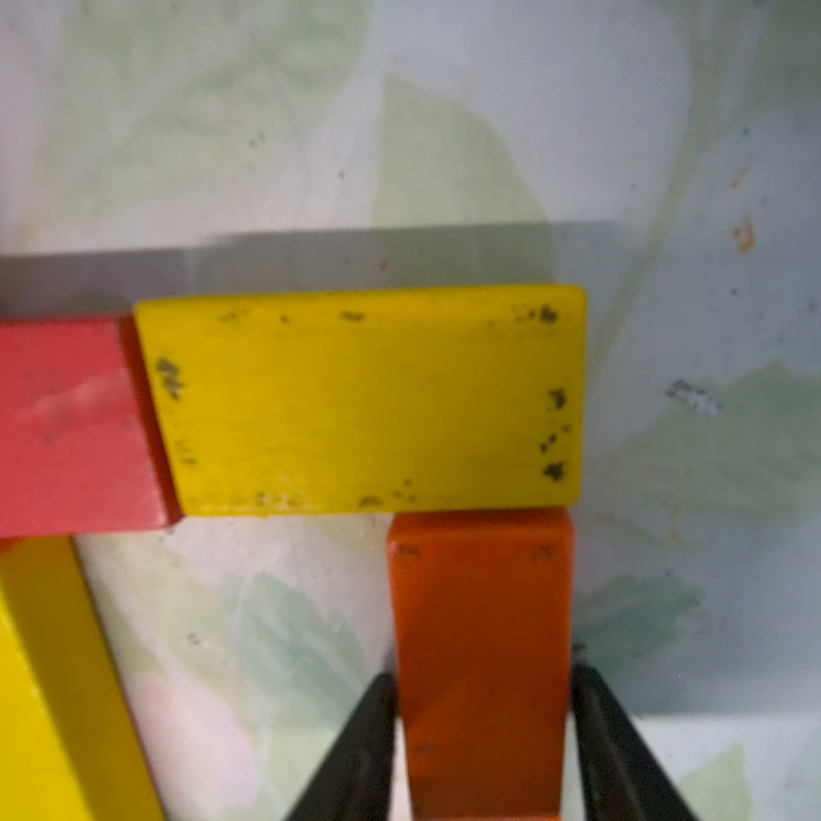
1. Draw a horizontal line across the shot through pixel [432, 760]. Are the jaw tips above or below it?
Above
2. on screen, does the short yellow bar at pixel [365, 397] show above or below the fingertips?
Above
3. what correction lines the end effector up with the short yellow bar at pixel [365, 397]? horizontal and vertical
Left 19 millimeters, up 62 millimeters
